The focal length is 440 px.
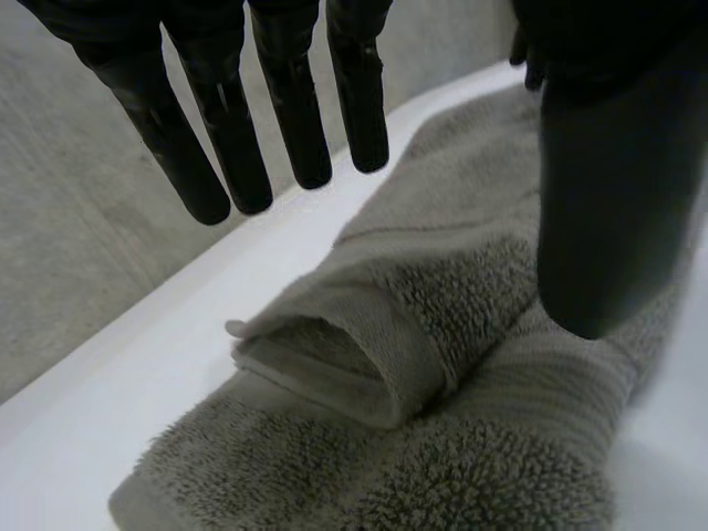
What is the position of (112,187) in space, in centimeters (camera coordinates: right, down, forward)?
(-32.1, -10.8, 57.1)

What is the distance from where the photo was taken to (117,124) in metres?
0.574

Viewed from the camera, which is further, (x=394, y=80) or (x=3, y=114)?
(x=394, y=80)

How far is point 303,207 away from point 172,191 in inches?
8.03

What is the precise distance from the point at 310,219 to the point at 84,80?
35.2cm

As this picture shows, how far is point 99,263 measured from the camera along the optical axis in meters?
0.561

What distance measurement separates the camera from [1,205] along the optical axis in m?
0.497

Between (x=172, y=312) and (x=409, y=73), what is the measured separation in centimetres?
74.1

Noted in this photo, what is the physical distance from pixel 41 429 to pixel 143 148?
38.1cm

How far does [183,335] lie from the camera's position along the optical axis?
384 mm

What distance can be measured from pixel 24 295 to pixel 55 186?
0.451 ft

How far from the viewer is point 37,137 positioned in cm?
51.8

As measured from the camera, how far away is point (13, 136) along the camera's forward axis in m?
0.504

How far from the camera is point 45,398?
1.420 feet

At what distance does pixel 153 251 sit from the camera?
0.604 m

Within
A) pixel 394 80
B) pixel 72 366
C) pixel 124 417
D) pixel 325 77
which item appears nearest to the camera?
pixel 124 417

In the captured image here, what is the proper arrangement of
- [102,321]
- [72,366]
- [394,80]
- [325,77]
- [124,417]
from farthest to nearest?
[394,80], [325,77], [102,321], [72,366], [124,417]

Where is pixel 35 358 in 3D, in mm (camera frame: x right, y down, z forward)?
(-384, 108, 517)

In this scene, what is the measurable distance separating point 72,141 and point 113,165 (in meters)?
0.052

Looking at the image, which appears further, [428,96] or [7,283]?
[428,96]

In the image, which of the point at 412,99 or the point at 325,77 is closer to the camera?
the point at 325,77

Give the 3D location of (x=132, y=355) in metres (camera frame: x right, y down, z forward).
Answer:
(-0.211, 0.082, 0.410)

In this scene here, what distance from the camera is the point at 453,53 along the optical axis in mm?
1037
